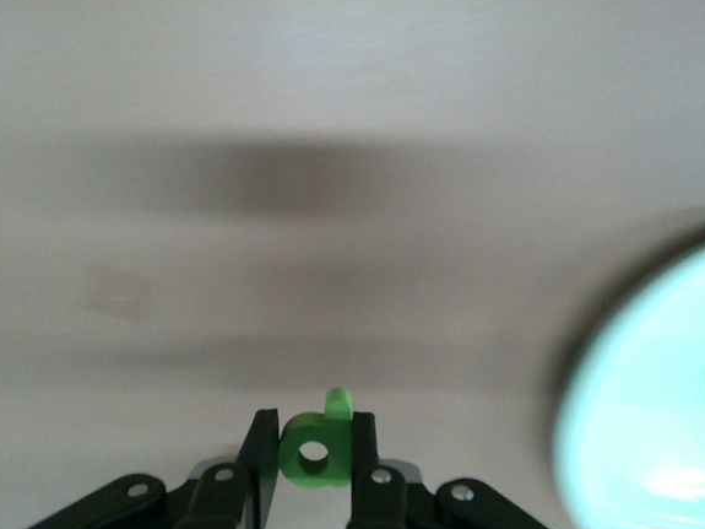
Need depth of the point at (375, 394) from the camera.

24.7 cm

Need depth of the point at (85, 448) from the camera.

25.4 cm

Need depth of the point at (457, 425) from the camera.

25.3 cm

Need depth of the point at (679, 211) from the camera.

21.9 cm

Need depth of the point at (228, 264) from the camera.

22.3 cm

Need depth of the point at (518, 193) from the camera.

21.5 cm

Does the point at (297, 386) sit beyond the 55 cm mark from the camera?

Nope

